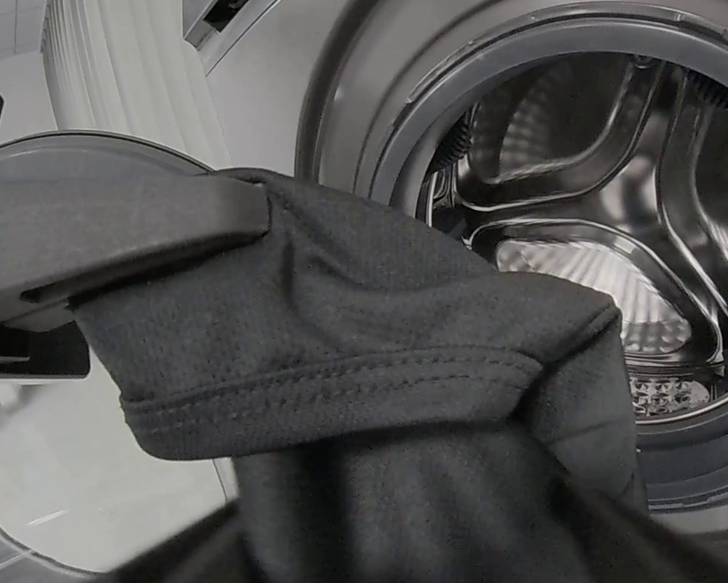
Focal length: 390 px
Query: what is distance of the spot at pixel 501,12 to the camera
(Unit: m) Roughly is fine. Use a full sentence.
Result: Along the camera's viewing axis, the spot at pixel 501,12 is 0.16 meters out.
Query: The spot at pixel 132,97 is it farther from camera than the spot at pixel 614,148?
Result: yes
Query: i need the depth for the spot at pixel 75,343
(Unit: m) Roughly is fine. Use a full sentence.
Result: The spot at pixel 75,343 sits 0.13 meters from the camera.
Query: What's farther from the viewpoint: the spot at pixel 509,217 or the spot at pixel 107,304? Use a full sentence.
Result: Of the pair the spot at pixel 509,217 and the spot at pixel 107,304, the one farther out is the spot at pixel 509,217.
